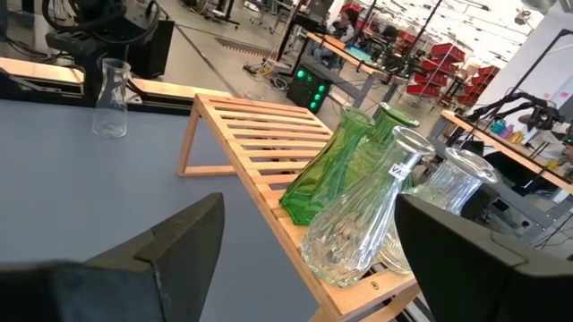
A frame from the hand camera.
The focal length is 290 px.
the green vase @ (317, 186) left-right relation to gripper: right
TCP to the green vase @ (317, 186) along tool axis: 184 mm
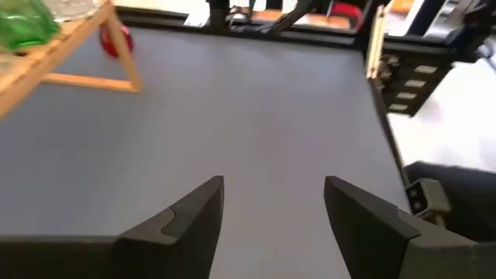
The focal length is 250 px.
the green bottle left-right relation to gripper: left
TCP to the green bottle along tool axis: 203 mm
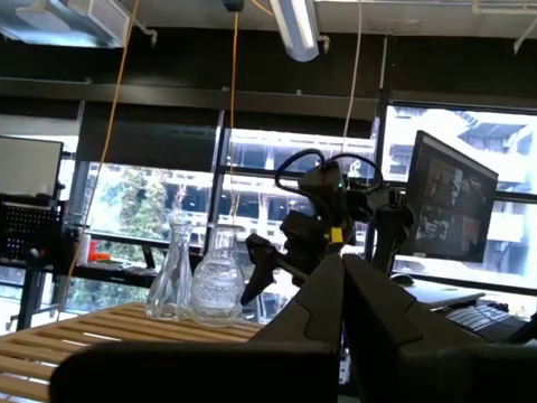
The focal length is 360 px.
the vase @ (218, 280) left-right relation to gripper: left
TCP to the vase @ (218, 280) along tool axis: 321 mm
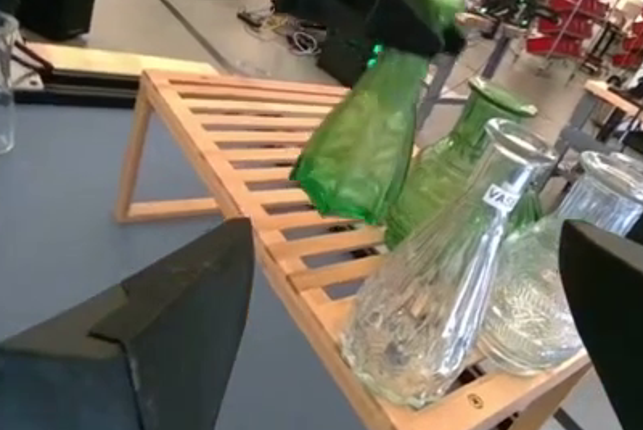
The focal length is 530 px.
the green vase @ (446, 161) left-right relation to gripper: right
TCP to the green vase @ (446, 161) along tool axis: 216 mm
